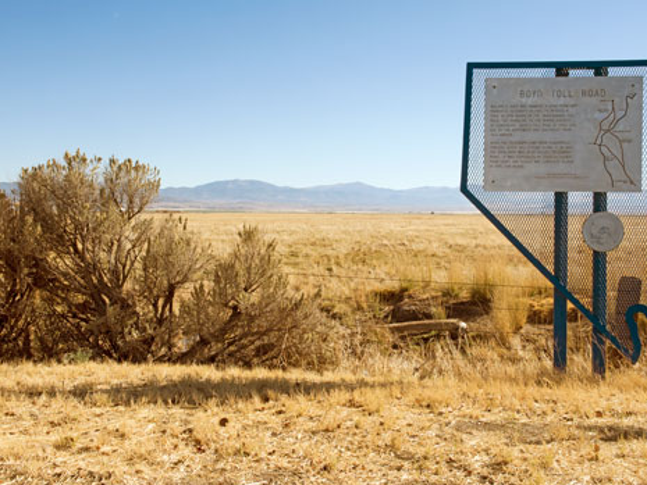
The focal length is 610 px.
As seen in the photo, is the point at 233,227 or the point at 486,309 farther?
the point at 233,227

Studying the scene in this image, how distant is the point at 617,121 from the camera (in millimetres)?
6594

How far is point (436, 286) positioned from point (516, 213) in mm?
7105

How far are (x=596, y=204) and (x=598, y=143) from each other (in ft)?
2.21

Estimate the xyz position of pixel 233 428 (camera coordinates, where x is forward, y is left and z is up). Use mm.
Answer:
(4946, 716, -1482)

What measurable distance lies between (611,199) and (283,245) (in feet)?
76.5

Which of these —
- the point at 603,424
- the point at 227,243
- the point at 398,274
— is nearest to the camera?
the point at 603,424

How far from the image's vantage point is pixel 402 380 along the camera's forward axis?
694 centimetres

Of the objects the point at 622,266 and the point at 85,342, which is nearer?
the point at 622,266

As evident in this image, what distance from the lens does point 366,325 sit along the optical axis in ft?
38.2

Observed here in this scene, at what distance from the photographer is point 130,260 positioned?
9243 millimetres

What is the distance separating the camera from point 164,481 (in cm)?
394

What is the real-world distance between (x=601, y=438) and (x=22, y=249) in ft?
24.9

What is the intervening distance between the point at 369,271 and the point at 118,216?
9993 mm

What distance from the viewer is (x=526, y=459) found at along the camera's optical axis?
13.7 ft

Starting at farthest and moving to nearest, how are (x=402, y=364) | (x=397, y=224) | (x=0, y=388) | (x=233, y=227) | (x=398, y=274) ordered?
(x=397, y=224) > (x=233, y=227) > (x=398, y=274) > (x=402, y=364) > (x=0, y=388)

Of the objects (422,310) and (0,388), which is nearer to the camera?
(0,388)

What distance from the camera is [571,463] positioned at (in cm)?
409

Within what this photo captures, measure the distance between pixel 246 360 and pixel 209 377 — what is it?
6.83ft

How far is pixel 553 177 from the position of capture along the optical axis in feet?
21.8

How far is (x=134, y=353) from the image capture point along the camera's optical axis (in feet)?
28.9

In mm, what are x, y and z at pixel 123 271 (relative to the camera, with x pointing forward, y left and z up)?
(8797, 2815, -410)

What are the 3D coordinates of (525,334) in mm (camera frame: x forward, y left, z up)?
(10528, -3497, -1592)
